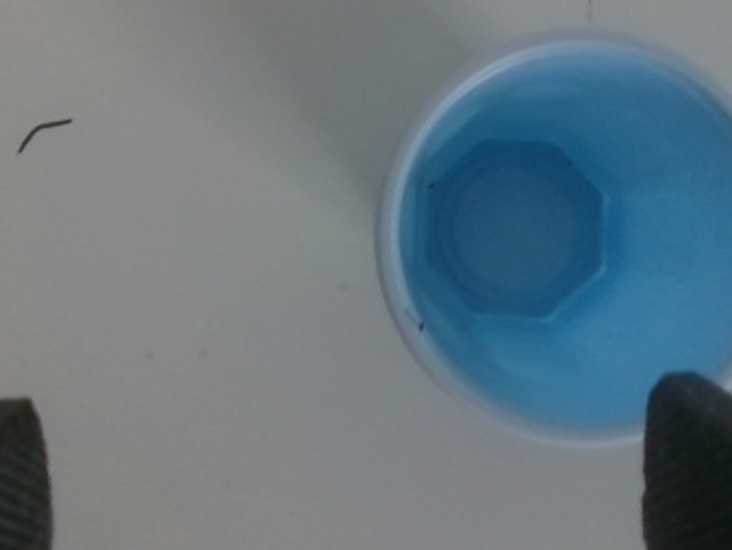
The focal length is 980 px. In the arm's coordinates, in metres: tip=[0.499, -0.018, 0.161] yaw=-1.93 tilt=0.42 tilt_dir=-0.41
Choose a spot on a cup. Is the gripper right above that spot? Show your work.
Cup: at (581, 235)
Going straight down, the gripper lands at: (331, 359)
Gap right in the image: about 0.062 m
Gap up in the image: about 0.030 m
Image right, in the arm's axes = (cos(yaw), sin(yaw)) = (cos(-1.93), sin(-1.93)) = (-0.352, -0.936)
Image up, in the arm's axes = (-sin(yaw), cos(yaw)) = (0.936, -0.352)
Move = gap right * image right + gap up * image up = 0.062 * (-0.352, -0.936) + 0.030 * (0.936, -0.352) = (0.006, -0.069) m
New position = tip + move = (0.499, -0.018) + (0.006, -0.069) = (0.505, -0.087) m
Distance to move = sqrt(0.006^2 + (-0.069)^2) = 0.069 m
Lined up (within 0.02 m)? 0.069 >= 0.02, so no
